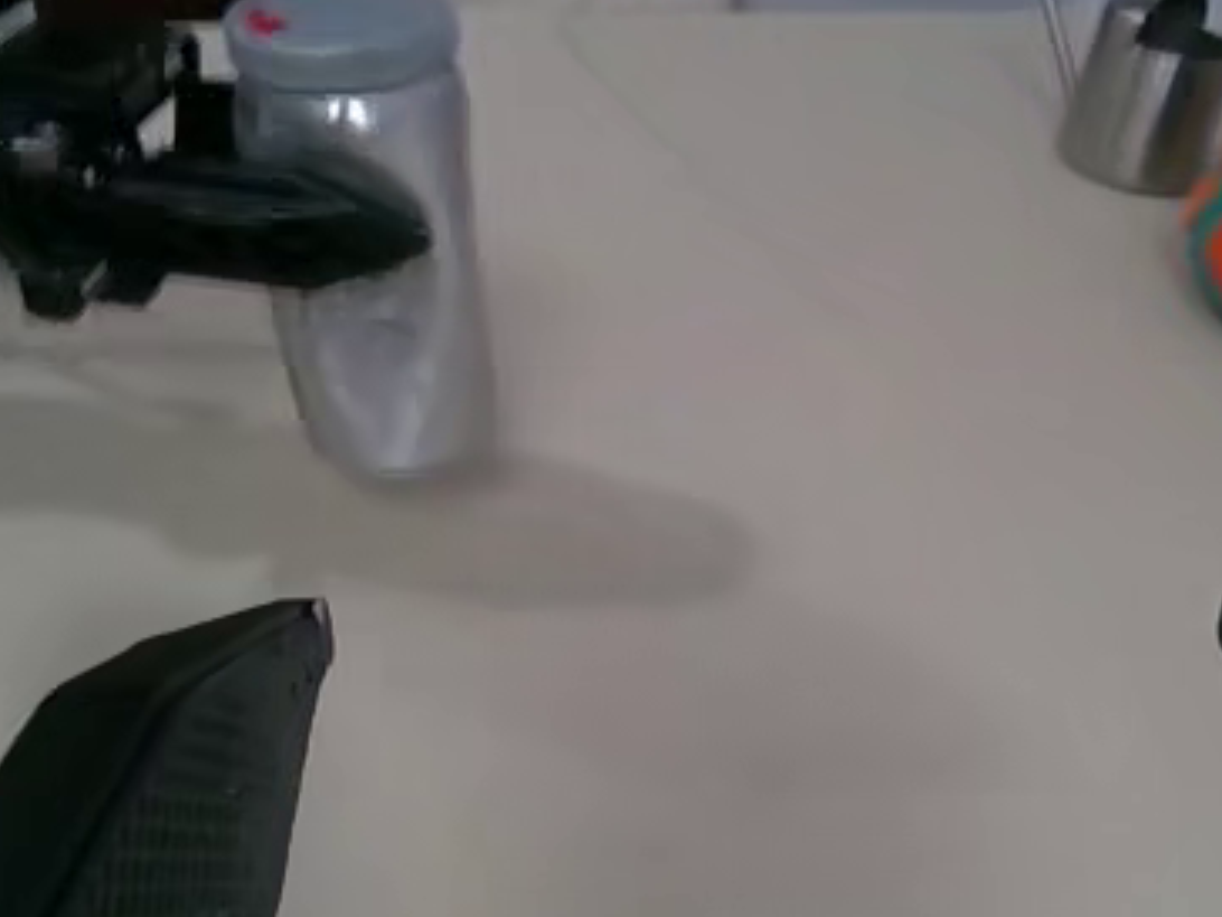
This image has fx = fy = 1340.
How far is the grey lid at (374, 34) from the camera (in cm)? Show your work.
Actual size ≈ 5.3 cm
Edges: (230, 41), (458, 30)
Apparent size = √((458 - 230)² + (41 - 30)²) = 228 px
Distance = focal length · actual size / apparent size = 1340 · 5.3 / 228 = 31.1 cm
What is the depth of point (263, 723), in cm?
8.8
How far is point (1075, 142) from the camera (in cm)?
69.4
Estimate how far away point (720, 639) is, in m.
0.373
